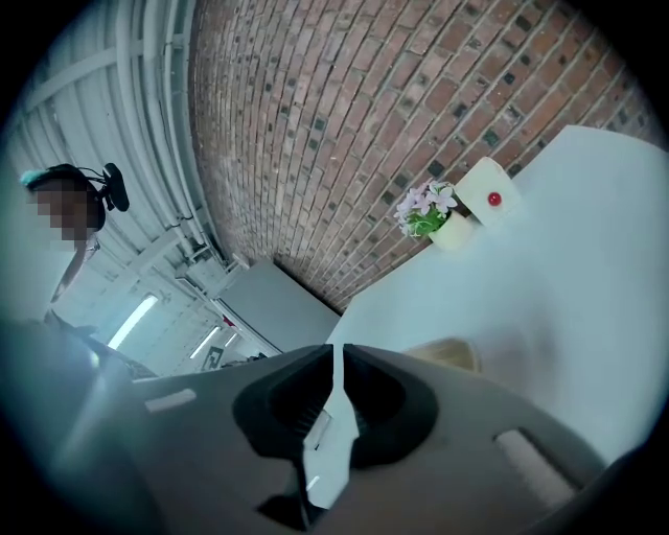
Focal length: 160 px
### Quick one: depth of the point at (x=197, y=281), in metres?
1.857

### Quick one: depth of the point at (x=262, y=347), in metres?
0.951

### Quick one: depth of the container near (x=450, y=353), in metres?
0.158

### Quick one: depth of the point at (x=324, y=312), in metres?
1.158

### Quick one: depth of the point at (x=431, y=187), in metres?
0.298

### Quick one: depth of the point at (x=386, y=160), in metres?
0.411

